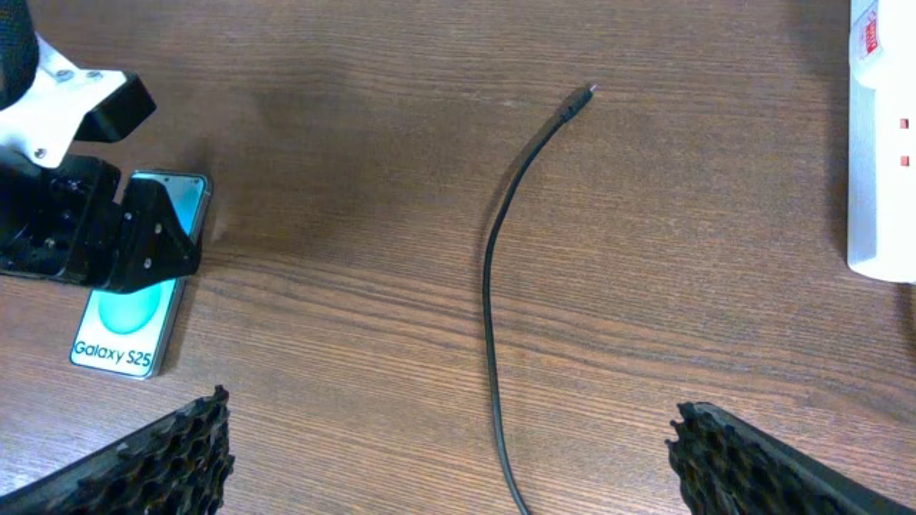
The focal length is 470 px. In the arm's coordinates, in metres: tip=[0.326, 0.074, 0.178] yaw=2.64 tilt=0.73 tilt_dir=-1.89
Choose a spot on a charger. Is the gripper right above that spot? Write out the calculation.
Charger: pixel (487, 286)
Going straight down, the gripper lands at: (505, 404)
Offset right in the image: about -0.010 m
Offset up in the image: about 0.071 m
Image right, in the arm's axes = (cos(yaw), sin(yaw)) = (cos(2.64), sin(2.64)) = (-0.877, 0.481)
Image up, in the arm's axes = (-sin(yaw), cos(yaw)) = (-0.481, -0.877)
Move = offset right * image right + offset up * image up = -0.010 * (-0.877, 0.481) + 0.071 * (-0.481, -0.877) = (-0.025, -0.067) m
Target = tip + move = (0.326, 0.074) + (-0.025, -0.067) = (0.301, 0.007) m
Distance to move = sqrt((-0.025)^2 + (-0.067)^2) = 0.072 m
Lined up (within 0.02 m)? 0.072 >= 0.02, so no
